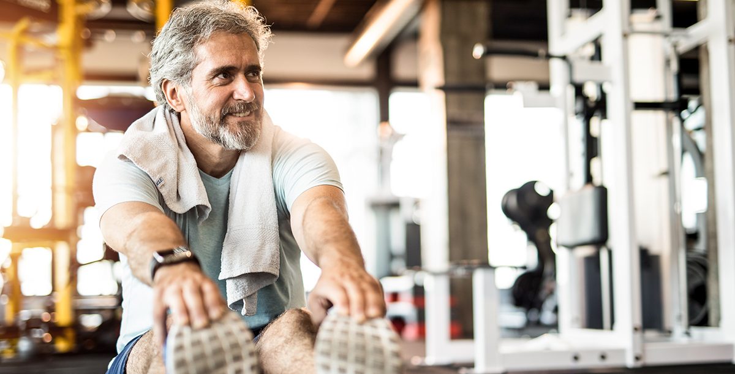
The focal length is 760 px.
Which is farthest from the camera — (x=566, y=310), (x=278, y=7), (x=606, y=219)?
(x=278, y=7)

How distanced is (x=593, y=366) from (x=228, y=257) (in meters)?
2.39

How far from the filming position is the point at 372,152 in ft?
32.0

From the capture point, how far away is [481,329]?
3.45 meters

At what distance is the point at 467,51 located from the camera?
6.93m

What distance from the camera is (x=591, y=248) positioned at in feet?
13.4

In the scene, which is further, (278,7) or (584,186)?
(278,7)

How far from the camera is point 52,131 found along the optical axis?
508 cm

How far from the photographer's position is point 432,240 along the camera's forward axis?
6.73 m

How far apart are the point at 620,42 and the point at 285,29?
20.4ft

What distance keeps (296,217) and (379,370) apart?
44cm

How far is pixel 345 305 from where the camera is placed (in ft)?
3.69

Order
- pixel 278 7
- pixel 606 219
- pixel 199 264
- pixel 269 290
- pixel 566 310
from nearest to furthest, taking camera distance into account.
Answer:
pixel 199 264
pixel 269 290
pixel 606 219
pixel 566 310
pixel 278 7

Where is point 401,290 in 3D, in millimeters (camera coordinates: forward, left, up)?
(8555, -380, -1154)

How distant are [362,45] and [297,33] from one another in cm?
108

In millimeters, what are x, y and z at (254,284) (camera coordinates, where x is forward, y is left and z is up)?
(1428, 211, -181)

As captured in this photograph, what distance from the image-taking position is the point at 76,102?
452cm

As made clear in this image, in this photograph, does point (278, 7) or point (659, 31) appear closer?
point (659, 31)

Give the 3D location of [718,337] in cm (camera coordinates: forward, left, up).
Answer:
(365, -167, -72)

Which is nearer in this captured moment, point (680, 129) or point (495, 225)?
point (680, 129)

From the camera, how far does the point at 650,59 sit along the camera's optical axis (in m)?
4.24

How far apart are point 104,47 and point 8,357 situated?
5593mm

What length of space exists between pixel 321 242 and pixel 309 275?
8.11 metres
